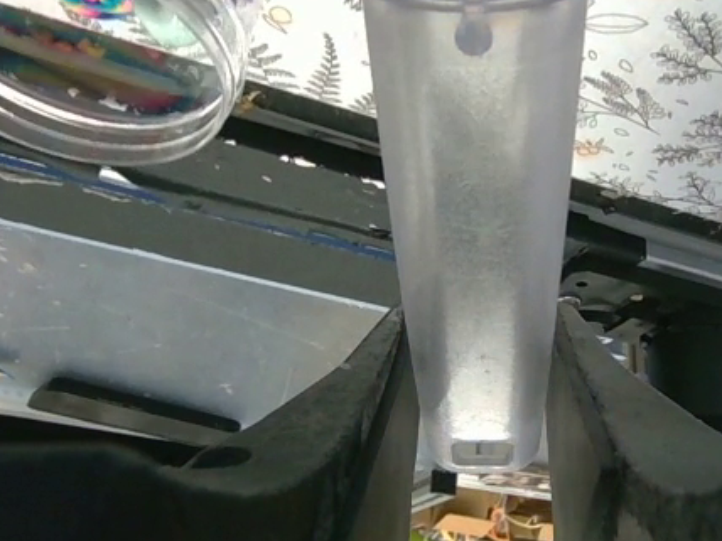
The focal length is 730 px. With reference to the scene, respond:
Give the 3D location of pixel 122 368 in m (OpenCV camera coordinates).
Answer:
(-0.179, 0.074, 0.606)

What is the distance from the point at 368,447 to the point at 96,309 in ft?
1.473

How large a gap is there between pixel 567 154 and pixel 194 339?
1.530 feet

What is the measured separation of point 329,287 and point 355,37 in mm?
193

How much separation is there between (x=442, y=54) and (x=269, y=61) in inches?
8.07

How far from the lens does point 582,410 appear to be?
8.7cm

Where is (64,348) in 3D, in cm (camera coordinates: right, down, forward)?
(-21.0, 5.5, 57.7)

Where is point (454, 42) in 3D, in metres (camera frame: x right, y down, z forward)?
(0.010, -0.024, 0.075)

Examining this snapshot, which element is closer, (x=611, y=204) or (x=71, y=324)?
(x=611, y=204)

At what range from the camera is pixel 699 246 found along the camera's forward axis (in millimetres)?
351

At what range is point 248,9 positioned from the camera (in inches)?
9.74

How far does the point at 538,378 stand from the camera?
4.69 inches

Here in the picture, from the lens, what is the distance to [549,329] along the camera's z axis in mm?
112

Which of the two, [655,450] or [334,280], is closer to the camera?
[655,450]

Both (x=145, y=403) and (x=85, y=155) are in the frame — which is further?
(x=145, y=403)

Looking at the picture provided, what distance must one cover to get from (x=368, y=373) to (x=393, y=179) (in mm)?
28

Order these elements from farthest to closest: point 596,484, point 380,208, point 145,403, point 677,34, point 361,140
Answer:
1. point 145,403
2. point 380,208
3. point 361,140
4. point 677,34
5. point 596,484

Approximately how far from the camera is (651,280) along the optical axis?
1.184ft

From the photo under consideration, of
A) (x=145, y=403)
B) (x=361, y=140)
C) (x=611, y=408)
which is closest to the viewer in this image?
(x=611, y=408)

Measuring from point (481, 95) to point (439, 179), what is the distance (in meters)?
0.014

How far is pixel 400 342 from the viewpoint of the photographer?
0.387 ft

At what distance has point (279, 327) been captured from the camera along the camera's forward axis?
0.488 meters

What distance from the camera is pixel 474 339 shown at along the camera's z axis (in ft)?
0.365
